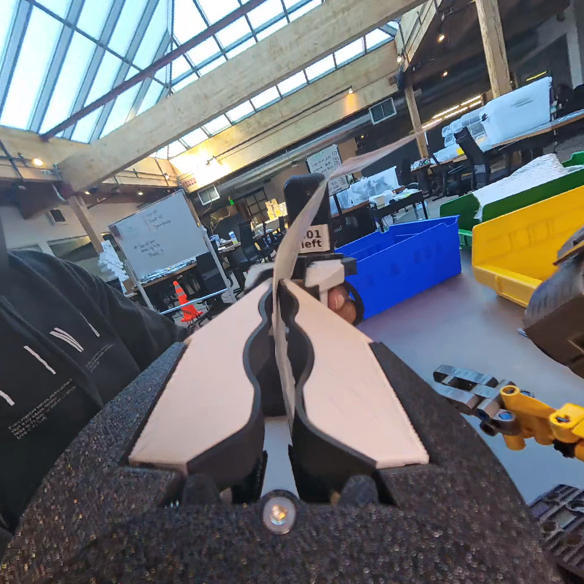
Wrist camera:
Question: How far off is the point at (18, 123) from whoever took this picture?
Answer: ~4.877 meters

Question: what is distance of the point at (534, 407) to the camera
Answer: ~0.130 meters

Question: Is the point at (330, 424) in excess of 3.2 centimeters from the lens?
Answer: yes

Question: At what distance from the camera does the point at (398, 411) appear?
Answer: ~0.073 meters

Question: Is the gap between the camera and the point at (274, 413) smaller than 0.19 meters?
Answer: no

